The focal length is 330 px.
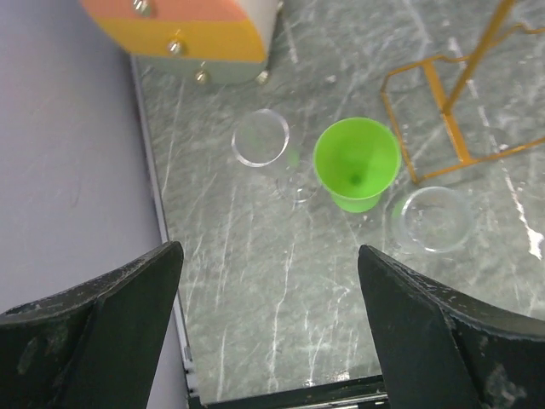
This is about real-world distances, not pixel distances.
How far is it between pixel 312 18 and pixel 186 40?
0.227 metres

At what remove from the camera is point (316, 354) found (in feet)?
1.547

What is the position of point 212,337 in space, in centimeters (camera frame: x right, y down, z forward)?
(-9.1, 20.2, 51.3)

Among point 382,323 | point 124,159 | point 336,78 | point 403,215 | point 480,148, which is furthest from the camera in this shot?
point 124,159

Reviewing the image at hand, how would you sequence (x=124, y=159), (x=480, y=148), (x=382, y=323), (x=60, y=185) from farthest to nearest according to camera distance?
(x=124, y=159)
(x=480, y=148)
(x=60, y=185)
(x=382, y=323)

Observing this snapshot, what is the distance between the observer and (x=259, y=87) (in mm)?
545

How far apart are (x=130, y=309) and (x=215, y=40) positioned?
39.5 centimetres

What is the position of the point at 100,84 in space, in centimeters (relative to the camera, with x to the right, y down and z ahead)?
(-28.4, -20.2, 54.7)

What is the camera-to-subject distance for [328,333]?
0.471m

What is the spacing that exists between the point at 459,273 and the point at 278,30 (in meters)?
0.462

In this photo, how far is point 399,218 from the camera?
323mm

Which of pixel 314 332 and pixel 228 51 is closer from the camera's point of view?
pixel 228 51

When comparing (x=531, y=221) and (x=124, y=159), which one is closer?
(x=531, y=221)

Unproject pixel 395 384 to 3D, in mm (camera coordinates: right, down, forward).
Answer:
(41, 59, 109)

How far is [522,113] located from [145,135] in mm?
584

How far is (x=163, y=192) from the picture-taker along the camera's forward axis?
56.5 centimetres

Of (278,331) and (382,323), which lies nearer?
(382,323)

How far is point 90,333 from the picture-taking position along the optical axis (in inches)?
3.11

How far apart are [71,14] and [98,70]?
0.291 ft

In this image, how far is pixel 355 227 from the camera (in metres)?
0.480

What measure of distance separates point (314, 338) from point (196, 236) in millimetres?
240

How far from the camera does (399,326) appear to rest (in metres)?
0.105

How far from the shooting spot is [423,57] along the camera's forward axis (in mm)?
485
